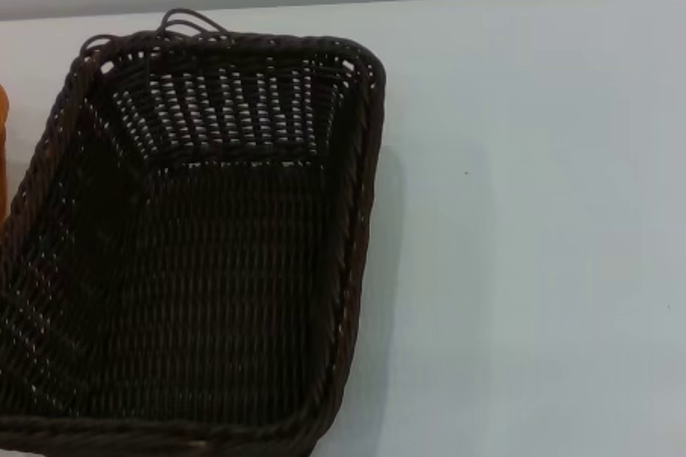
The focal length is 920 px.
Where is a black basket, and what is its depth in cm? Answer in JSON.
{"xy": [176, 256], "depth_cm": 61.1}
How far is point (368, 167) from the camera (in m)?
0.539
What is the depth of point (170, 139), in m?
0.655
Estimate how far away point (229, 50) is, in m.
0.606
